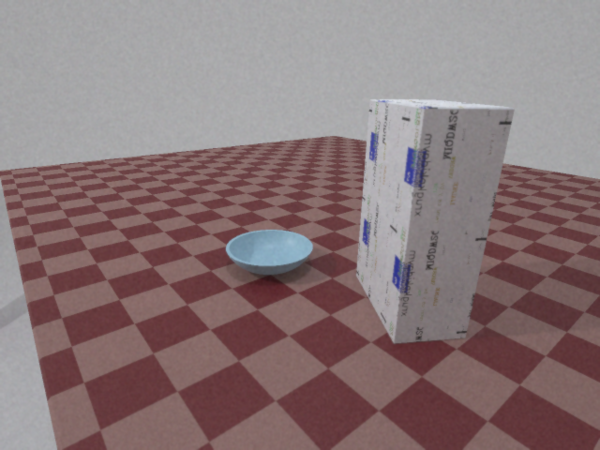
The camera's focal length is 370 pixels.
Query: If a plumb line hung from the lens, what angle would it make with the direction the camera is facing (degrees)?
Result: Approximately 69 deg
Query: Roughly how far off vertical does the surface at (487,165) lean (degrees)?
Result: Approximately 0 deg
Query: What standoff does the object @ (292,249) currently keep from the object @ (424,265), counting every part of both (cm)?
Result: Approximately 4 cm
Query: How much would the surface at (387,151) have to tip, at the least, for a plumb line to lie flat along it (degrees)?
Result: Approximately 0 deg
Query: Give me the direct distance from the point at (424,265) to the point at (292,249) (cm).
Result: Approximately 17 cm
